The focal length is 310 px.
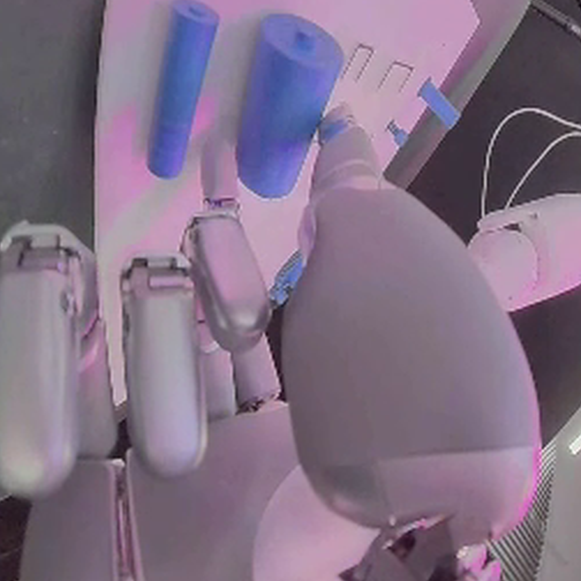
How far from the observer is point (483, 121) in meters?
0.60

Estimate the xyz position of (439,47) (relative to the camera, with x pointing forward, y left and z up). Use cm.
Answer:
(23.0, -14.0, 17.5)

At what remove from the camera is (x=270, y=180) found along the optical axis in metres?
0.13

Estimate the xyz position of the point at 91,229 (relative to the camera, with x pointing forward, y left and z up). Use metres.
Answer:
(0.118, 0.087, 0.019)

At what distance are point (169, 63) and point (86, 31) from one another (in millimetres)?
26

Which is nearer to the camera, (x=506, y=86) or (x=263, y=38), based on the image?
(x=263, y=38)

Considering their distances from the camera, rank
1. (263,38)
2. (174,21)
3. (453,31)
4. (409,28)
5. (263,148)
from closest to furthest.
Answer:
(174,21) → (263,38) → (263,148) → (409,28) → (453,31)

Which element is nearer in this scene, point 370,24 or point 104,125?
point 104,125

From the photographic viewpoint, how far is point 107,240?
0.406 ft

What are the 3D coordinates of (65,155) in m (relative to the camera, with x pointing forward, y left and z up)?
(0.085, 0.077, 0.034)

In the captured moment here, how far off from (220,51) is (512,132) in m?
0.75

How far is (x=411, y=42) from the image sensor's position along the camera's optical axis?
0.19 m

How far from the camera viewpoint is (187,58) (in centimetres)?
7.4

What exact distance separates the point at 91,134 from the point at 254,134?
0.204ft

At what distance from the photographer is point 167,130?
3.53 inches

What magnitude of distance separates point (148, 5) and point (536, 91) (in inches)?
31.38

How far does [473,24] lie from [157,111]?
1.194 ft

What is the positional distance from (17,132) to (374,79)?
6.91 inches

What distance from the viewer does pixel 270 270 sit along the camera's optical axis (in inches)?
13.54

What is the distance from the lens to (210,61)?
9.5 centimetres

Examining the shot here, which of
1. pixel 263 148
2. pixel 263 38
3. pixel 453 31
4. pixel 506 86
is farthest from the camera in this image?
pixel 506 86

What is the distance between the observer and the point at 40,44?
5.5 centimetres

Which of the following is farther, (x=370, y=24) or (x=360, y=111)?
(x=360, y=111)
